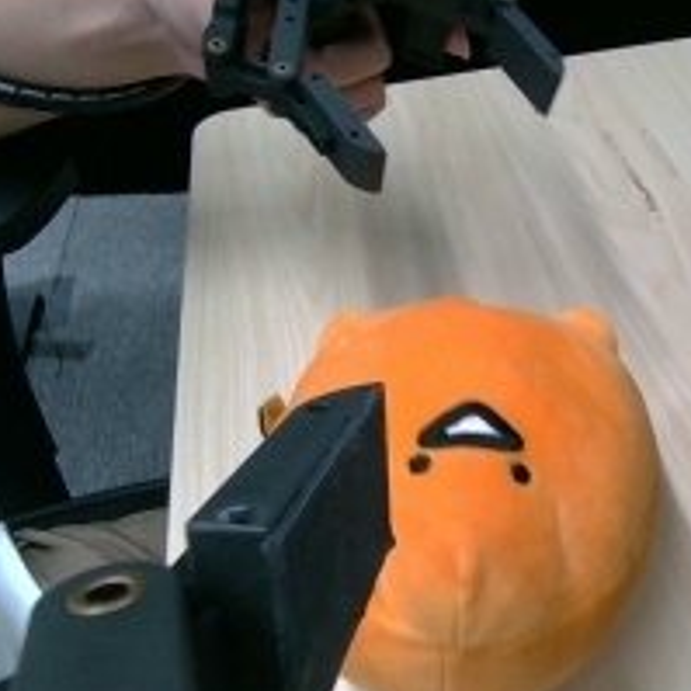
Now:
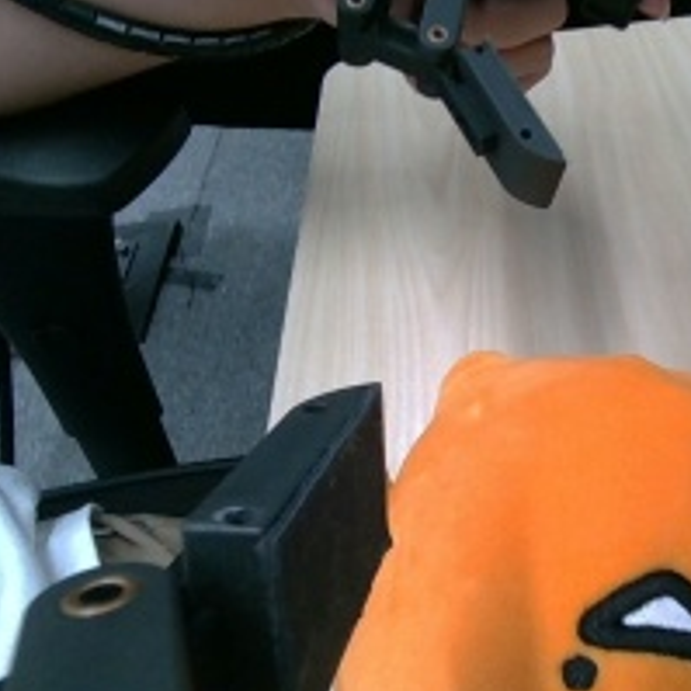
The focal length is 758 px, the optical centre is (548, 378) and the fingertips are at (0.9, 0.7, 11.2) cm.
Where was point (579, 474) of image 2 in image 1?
[415, 358]
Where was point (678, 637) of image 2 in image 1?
[482, 437]
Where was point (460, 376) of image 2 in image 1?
[332, 329]
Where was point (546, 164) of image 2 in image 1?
[372, 156]
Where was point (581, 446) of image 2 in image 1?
[416, 343]
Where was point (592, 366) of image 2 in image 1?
[426, 304]
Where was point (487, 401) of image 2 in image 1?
[352, 335]
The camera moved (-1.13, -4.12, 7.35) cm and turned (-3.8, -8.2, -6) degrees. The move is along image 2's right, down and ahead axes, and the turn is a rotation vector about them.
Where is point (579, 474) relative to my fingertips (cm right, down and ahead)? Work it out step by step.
In image 1: (415, 358)
Lens distortion: small
Without the rotation = (415, 358) rotated by (3.8, 8.2, 6) degrees = (530, 300)
Disparity in y = 300 - 474 = -174 px
Pixels from centre = 300 - 378 = -78 px
Depth = (focal length * move down - pixels from centre * move ahead) / disparity = (758 * (-4.12) - (-78) * 7.35) / (-174) = (-3122.96 - (-573.3)) / (-174) = -2549.66 / (-174) = 14.7 cm
Right of the camera = (x - centre x) * depth / focal length = (579 - 548) * 14.7 / 758 = 0.6 cm
Down from the camera = (y - centre y) * depth / focal length = (474 - 378) * 14.7 / 758 = 1.9 cm
From the fingertips = (right, down, depth) - fingertips = (0.6, 1.9, 14.7) - (0.9, 0.7, 11.2) = (-0.3, 1.2, 3.5) cm
Is that point where the fingertips would close? no
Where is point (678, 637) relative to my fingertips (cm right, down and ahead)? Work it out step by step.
In image 1: (482, 437)
Lens distortion: small
Without the rotation = (482, 437) rotated by (3.8, 8.2, 6) degrees = (587, 385)
Disparity in y = 385 - 637 = -252 px
Pixels from centre = 385 - 378 = 7 px
Depth = (focal length * move down - pixels from centre * move ahead) / disparity = (758 * (-4.12) - 7 * 7.35) / (-252) = (-3122.96 - 51.45) / (-252) = -3174.41 / (-252) = 12.6 cm
Right of the camera = (x - centre x) * depth / focal length = (678 - 548) * 12.6 / 758 = 2.2 cm
Down from the camera = (y - centre y) * depth / focal length = (637 - 378) * 12.6 / 758 = 4.3 cm
From the fingertips = (right, down, depth) - fingertips = (2.2, 4.3, 12.6) - (0.9, 0.7, 11.2) = (1.3, 3.6, 1.4) cm
Is that point where the fingertips would close? no
